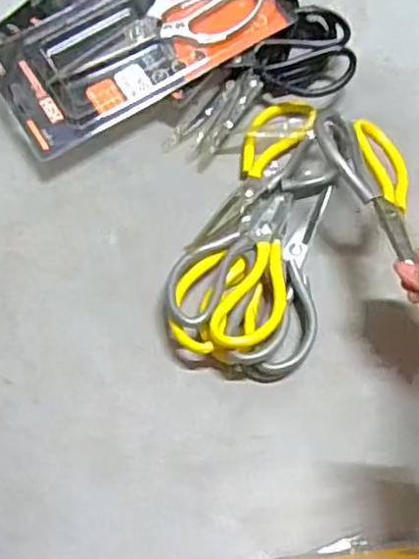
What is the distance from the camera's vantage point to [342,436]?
22.79 inches

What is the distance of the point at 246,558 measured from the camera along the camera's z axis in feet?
1.790

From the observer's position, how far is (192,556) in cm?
54.1

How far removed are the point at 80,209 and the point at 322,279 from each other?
9.19 inches

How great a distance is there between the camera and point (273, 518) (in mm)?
558

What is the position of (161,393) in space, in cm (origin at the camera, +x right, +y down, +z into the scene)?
(-4.2, 9.7, 57.2)

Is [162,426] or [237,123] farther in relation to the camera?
[237,123]

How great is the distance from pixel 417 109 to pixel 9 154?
0.410m

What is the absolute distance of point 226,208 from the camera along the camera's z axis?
1.984 feet

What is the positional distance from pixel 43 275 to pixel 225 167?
0.207m

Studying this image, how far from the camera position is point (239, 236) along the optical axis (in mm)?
595

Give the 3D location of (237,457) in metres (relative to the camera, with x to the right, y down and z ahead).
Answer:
(0.023, 0.150, 0.569)

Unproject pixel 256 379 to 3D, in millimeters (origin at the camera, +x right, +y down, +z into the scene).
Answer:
(41, 85, 576)

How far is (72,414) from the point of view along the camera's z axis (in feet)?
1.835

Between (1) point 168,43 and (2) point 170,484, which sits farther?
(1) point 168,43

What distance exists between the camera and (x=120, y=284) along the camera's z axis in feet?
1.956

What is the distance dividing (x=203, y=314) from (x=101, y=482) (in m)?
0.161

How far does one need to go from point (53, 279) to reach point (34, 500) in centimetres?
18.4

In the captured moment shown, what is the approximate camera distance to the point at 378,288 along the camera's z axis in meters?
0.613

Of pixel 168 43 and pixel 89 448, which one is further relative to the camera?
pixel 168 43

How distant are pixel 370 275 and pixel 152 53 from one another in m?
0.293
